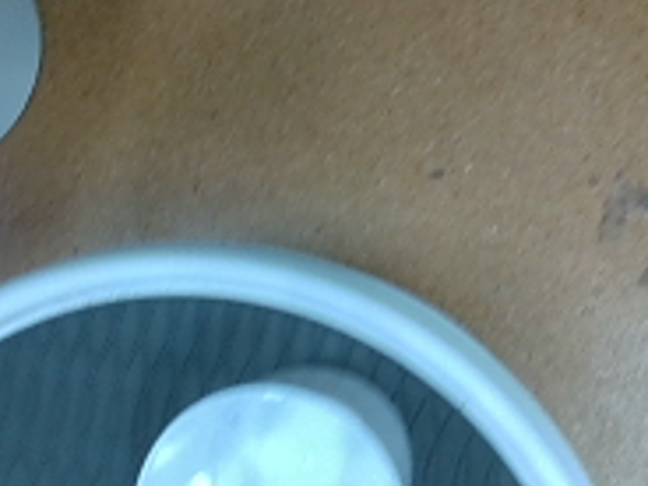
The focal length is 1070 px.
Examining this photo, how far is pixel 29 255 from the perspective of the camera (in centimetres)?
56.3

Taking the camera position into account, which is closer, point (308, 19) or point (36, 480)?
point (36, 480)

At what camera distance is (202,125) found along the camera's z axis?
557 millimetres

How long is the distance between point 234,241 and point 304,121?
0.233ft

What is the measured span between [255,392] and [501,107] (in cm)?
29.8

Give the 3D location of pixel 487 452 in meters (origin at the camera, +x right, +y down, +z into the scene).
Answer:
(0.054, 0.069, 0.355)

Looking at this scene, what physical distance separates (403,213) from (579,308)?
9.8cm

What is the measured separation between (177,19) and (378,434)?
0.33 metres

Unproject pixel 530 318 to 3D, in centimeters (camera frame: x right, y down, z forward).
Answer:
(10.2, 3.7, 53.1)

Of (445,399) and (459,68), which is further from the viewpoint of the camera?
(459,68)

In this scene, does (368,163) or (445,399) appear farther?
(368,163)

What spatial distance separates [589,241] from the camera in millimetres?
530

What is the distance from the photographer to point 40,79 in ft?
1.87

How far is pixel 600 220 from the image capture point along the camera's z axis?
53.0 centimetres

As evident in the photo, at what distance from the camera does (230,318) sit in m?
0.37

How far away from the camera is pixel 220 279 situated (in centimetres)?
36.4

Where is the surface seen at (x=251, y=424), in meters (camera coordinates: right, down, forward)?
(-0.019, 0.048, 0.284)

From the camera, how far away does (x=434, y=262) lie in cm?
53.8

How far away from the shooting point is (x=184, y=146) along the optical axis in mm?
557

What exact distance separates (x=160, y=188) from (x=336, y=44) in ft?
0.39

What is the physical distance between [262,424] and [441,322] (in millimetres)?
99
